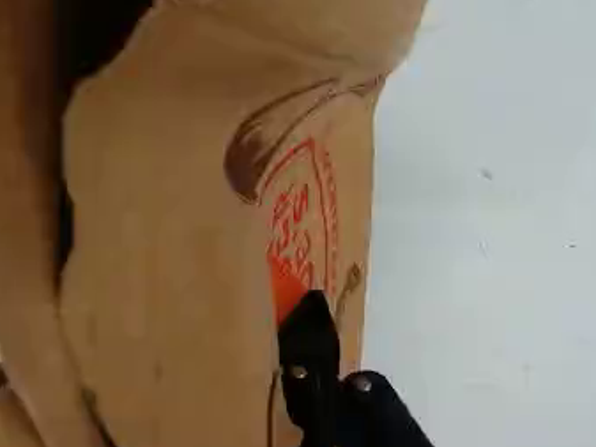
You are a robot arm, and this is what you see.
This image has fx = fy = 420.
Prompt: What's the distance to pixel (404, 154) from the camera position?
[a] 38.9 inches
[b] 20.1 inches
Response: [b] 20.1 inches

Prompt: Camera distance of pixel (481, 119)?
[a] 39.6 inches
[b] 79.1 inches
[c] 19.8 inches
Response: [c] 19.8 inches

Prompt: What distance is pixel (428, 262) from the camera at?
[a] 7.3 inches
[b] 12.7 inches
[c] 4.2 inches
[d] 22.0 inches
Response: [d] 22.0 inches

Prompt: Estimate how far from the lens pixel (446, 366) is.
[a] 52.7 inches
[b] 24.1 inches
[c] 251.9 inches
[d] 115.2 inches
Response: [b] 24.1 inches

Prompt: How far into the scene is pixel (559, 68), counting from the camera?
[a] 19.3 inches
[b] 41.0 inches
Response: [a] 19.3 inches

